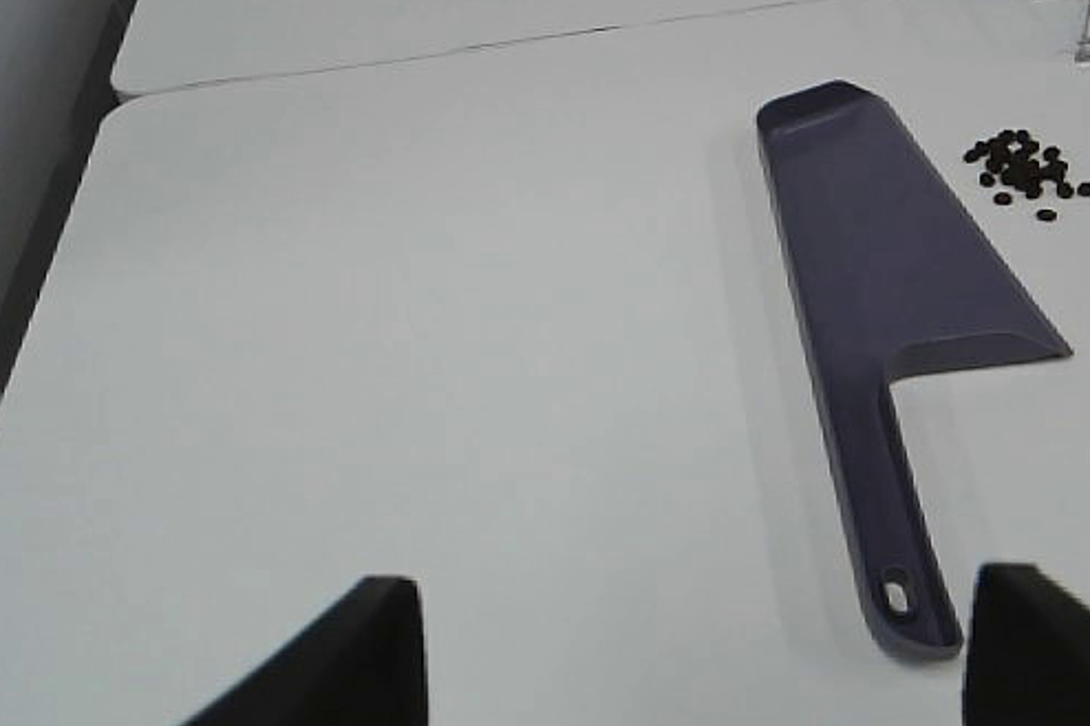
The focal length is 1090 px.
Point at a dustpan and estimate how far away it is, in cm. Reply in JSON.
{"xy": [870, 281], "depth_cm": 52.0}
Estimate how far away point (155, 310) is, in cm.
53.8
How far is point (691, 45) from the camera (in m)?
0.661
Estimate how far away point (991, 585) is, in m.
0.112
